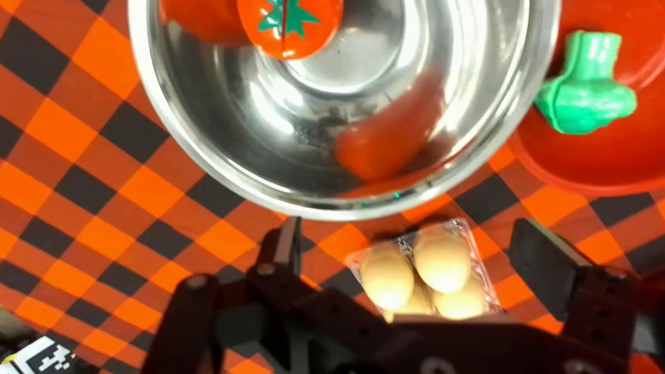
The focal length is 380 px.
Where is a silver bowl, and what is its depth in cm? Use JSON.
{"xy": [340, 134], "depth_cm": 26.5}
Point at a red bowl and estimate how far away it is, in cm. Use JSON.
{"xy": [606, 162], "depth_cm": 26.6}
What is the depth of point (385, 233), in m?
0.349
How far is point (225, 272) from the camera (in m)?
0.384
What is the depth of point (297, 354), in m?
0.098
